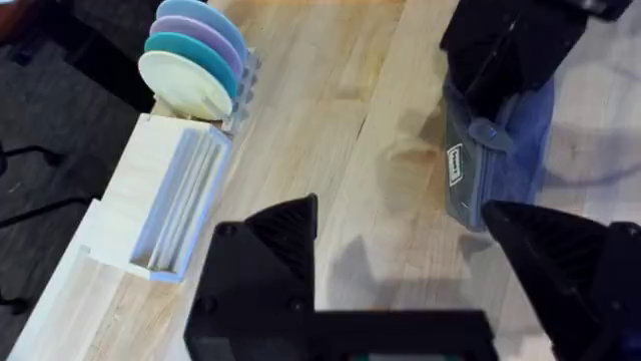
farther-by pixel x=594, y=89 vs the bag at x=501, y=164 - 2.8 inches
farther-by pixel x=14, y=120 vs pixel x=211, y=146 - 66.5 inches
farther-by pixel x=57, y=81 vs pixel x=243, y=18 - 63.0 inches
